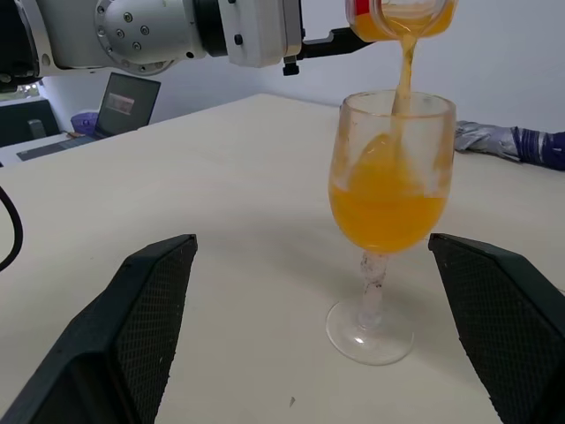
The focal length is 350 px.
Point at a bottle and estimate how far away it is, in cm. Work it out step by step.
Location: (375, 19)
Edges: (349, 21), (451, 21)
Size in the image = 451 − 349 = 102 px
Real size ≈ 6.0 cm
Depth = focal length × real size ÷ size in the image = 350 × 6.0 ÷ 102 = 20.6 cm
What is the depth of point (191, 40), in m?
0.24
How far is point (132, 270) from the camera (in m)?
0.07
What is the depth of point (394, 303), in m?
0.30
